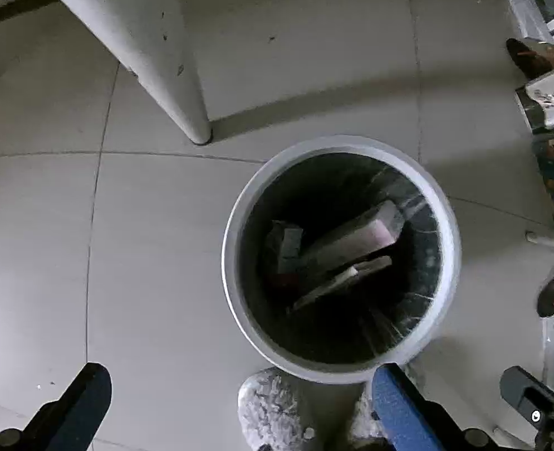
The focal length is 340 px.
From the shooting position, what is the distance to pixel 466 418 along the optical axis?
0.613 m

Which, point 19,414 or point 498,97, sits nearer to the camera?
point 19,414

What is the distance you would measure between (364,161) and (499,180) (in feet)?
1.606

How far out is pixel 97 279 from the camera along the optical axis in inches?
21.90

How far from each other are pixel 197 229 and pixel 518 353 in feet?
2.568

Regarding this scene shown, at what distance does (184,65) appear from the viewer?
0.978 ft

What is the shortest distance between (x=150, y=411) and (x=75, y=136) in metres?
0.557

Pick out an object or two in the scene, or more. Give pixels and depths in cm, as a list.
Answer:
- white table leg (147, 35): 20.9 cm
- round white trash bin (340, 368): 32.8 cm

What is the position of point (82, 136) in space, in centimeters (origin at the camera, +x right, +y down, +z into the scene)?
(-36.5, -18.2, 56.3)

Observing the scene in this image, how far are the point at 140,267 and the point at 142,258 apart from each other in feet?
0.057

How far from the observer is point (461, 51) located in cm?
63.8

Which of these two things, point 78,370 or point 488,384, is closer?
point 78,370

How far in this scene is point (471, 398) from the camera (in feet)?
2.015

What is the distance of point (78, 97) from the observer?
0.565 m

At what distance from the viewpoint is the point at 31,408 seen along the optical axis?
52.7 centimetres

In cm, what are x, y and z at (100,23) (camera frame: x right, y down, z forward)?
(-10.9, -13.8, 17.4)

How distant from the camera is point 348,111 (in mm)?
606

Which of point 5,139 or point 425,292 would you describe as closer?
point 425,292
